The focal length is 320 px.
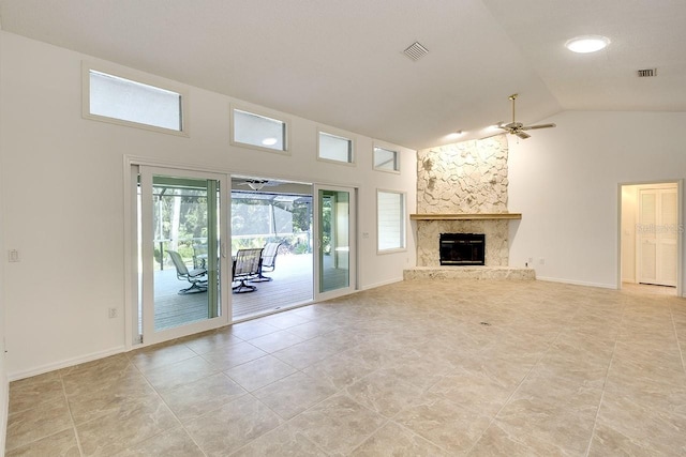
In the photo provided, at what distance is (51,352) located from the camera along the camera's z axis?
299cm

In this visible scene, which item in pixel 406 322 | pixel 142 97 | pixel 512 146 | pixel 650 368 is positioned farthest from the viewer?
pixel 512 146

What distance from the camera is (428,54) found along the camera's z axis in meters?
3.74

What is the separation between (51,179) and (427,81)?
172 inches

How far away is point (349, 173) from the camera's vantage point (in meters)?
5.96

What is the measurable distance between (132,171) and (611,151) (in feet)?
25.9

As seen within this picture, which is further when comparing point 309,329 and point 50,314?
point 309,329

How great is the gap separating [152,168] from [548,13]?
4.31m

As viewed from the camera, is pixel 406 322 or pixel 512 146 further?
pixel 512 146

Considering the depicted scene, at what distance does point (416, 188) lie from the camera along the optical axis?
7793 mm

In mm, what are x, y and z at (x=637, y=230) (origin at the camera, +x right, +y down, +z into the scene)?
(6126, 45, 6730)

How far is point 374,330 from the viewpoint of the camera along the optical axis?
4023 millimetres

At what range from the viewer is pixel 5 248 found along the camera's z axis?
2734mm

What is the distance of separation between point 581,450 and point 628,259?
6.73m

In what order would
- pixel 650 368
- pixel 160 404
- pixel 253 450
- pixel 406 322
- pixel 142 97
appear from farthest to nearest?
pixel 406 322 → pixel 142 97 → pixel 650 368 → pixel 160 404 → pixel 253 450

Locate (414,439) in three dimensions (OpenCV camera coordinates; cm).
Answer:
(45, 133, 204)

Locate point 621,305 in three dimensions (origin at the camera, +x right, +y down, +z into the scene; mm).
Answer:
(4326, 1200, 5027)

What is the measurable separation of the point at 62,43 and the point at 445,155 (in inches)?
274

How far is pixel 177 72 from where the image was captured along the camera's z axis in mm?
3520

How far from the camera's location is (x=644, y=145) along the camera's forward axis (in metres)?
5.82

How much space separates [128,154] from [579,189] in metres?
7.66

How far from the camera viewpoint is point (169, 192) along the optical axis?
3.75 metres

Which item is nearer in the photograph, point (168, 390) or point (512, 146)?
point (168, 390)
